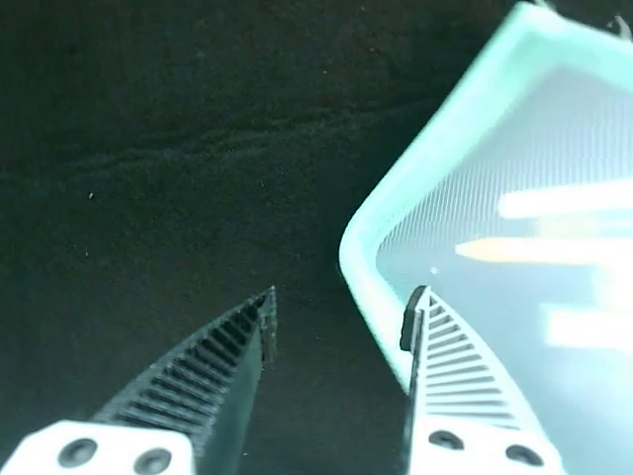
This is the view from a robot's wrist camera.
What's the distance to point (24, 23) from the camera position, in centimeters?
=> The depth is 19.6cm.
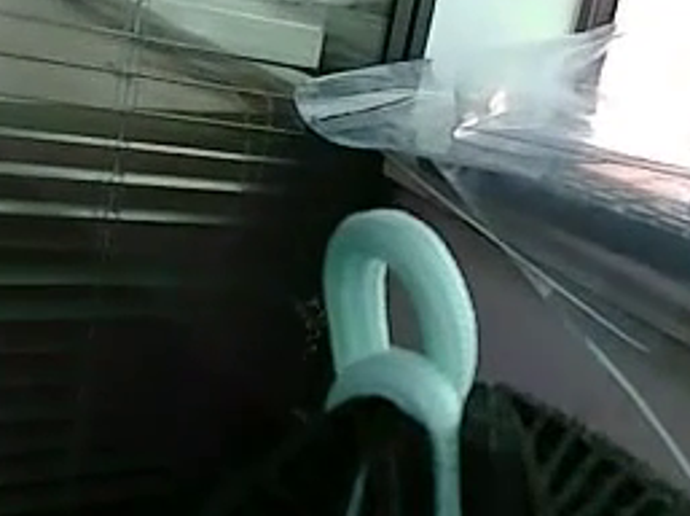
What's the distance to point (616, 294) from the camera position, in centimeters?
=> The depth is 65.1cm.
